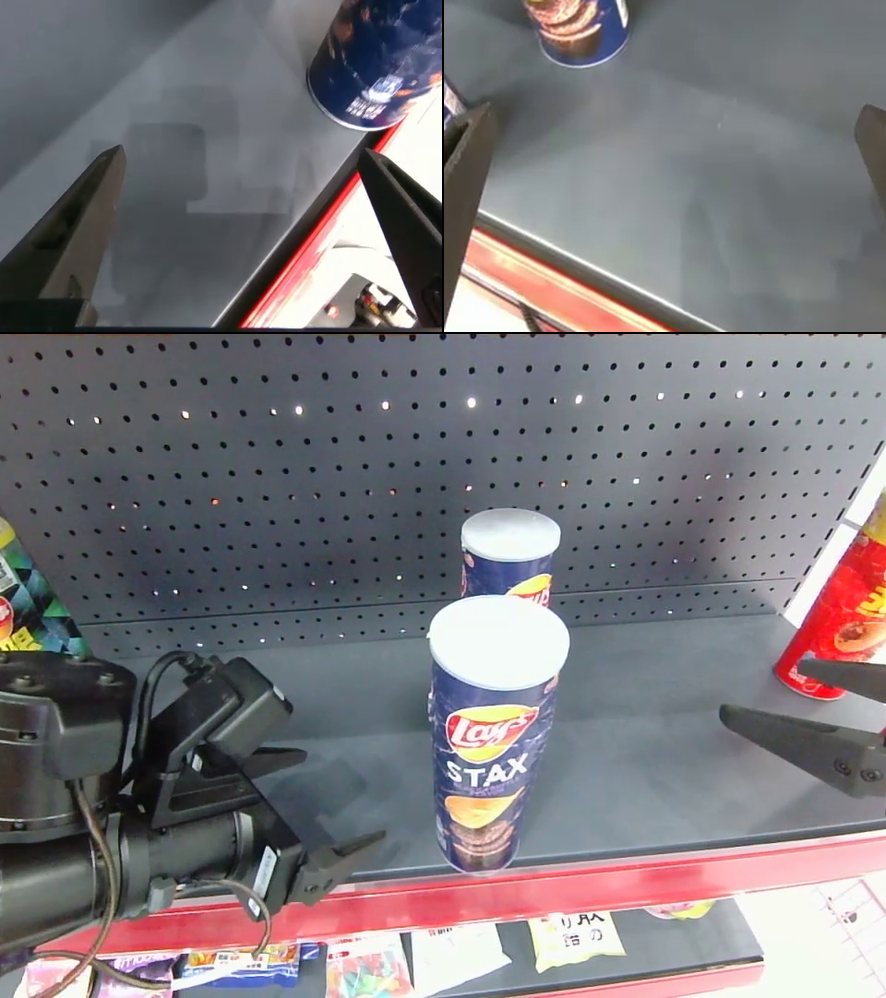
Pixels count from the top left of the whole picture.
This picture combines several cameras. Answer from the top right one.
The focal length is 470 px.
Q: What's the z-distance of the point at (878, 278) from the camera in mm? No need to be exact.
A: 240mm.
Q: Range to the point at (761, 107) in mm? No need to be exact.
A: 290mm.
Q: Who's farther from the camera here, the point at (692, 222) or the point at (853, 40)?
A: The point at (853, 40).
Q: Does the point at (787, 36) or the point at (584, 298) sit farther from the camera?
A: The point at (787, 36).
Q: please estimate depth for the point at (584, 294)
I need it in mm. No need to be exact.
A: 249mm.
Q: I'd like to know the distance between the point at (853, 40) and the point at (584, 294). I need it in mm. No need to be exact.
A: 232mm.
